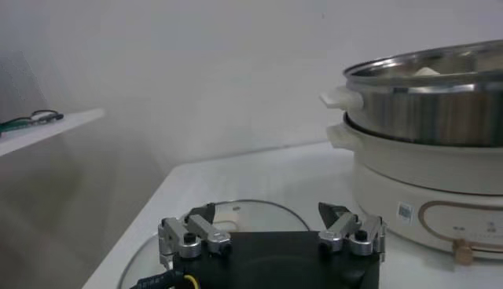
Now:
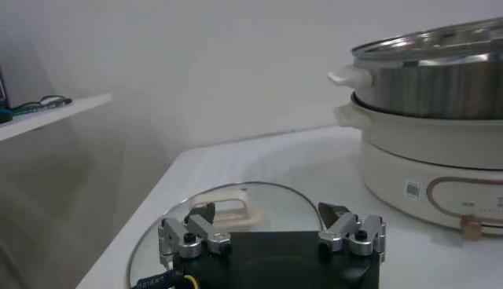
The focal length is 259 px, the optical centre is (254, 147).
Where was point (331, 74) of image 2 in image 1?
[323, 96]
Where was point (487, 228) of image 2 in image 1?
[478, 253]
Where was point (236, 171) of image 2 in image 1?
[229, 188]
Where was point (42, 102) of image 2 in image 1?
[32, 117]
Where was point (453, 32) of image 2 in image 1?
[441, 54]
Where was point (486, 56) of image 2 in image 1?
[472, 87]
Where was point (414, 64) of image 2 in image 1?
[404, 91]
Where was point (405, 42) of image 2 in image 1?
[396, 63]
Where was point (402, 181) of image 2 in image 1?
[395, 203]
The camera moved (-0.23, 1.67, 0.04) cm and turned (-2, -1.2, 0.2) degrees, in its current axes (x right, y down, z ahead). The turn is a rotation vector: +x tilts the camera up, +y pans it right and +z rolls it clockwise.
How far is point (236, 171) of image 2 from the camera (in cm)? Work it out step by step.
In image 1: (229, 188)
Lens distortion: small
With the camera's turn undone = (229, 188) rotated by (2, 1.2, -0.2) degrees = (235, 179)
Parallax in y = 179 − 171 = 8 px, too small to triangulate
Depth ≈ 58.1 cm
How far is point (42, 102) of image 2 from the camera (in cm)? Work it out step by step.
In image 1: (32, 117)
Lens distortion: small
With the camera's turn undone = (32, 117) rotated by (2, 1.2, -0.2) degrees = (40, 109)
Parallax in y = 109 − 102 = 7 px, too small to triangulate
Depth ≈ 57.6 cm
